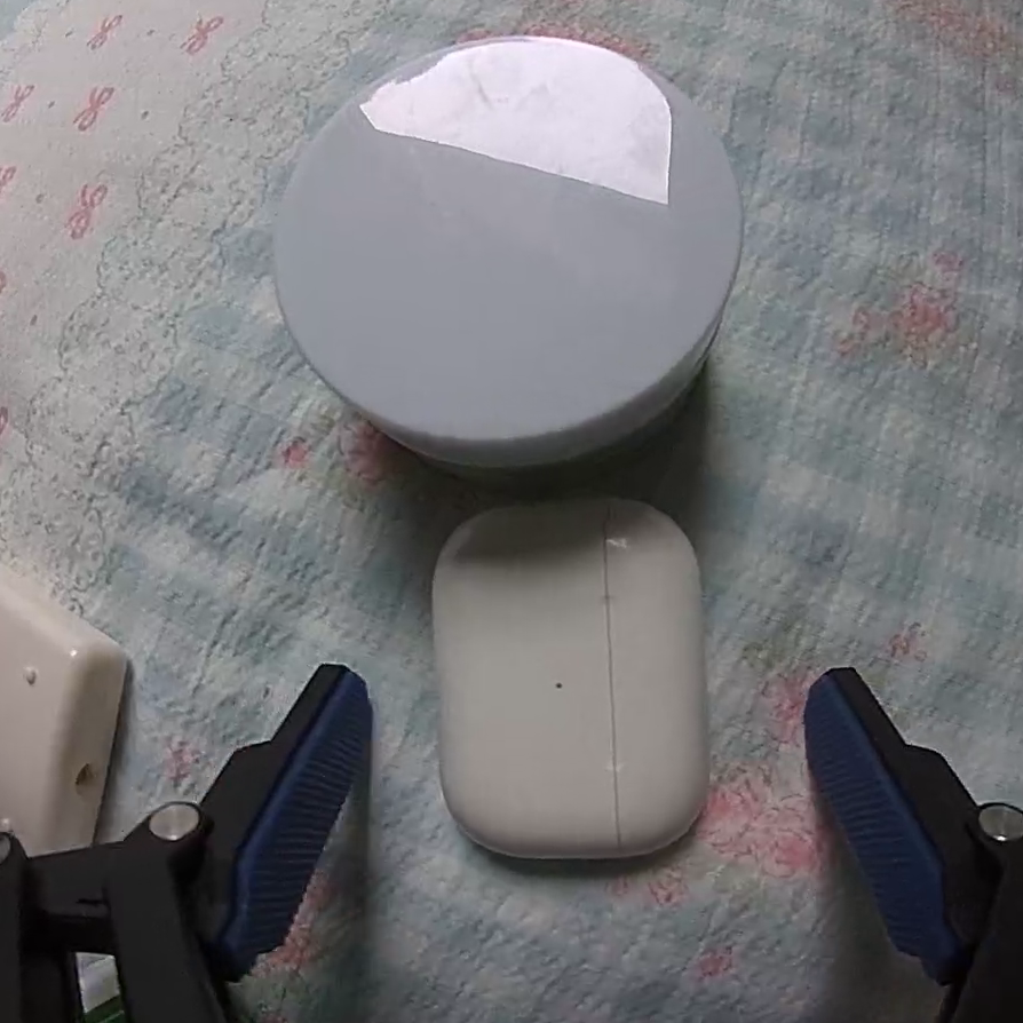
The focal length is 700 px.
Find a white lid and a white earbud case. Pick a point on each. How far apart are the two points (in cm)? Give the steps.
White lid: at (508, 243), depth ≈ 8.8 cm
White earbud case: at (571, 677), depth ≈ 10.0 cm
Offset in the image plane ≈ 6.1 cm
Depth offset = 10.0 − 8.8 = 1.2 cm
Distance = √(offset in the image plane² + depth offset²) = √(6.1² + 1.2²) = 6.2 cm
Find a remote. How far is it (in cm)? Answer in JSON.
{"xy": [10, 700], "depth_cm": 10.0}
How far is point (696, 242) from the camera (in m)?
0.088
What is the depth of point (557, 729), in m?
0.099
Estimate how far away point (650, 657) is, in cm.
10.1
